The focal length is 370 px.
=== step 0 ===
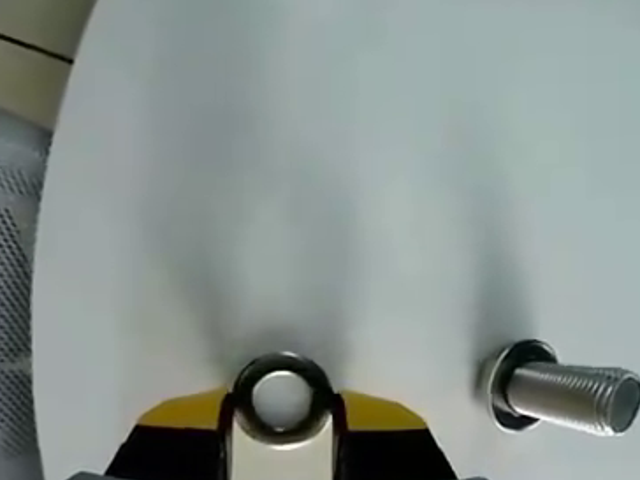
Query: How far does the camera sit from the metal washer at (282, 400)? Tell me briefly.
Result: Maybe 0.127 metres.
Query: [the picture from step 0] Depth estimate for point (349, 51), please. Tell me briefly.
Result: Roughly 0.164 metres from the viewpoint.
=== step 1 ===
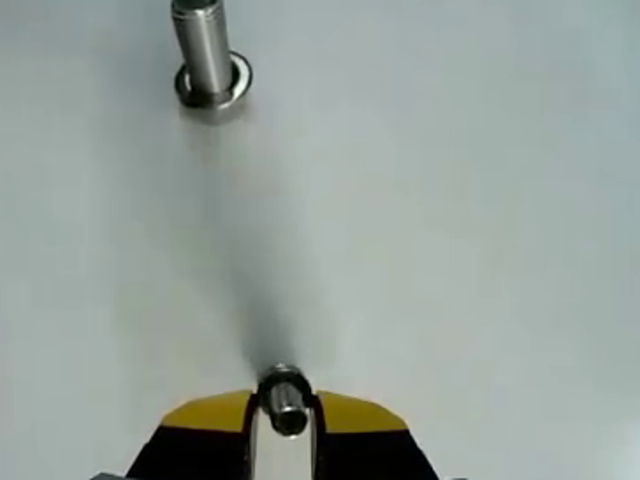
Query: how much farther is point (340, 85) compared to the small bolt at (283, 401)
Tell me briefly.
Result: I'd say 0.058 metres.
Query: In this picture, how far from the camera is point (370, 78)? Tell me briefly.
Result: Looks like 0.184 metres.
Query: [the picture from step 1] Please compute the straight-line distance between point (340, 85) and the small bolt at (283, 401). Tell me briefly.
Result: Straight line: 0.149 metres.
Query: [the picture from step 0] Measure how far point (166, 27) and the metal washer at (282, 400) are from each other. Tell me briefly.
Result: roughly 0.188 metres
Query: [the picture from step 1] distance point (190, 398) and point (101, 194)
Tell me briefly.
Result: Just about 0.101 metres.
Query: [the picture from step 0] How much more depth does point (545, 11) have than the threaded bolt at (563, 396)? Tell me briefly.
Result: It's 0.104 metres farther away.
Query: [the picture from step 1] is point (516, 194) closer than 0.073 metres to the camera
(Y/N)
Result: N.
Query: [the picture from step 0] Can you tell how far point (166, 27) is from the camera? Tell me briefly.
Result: Close to 0.163 metres.
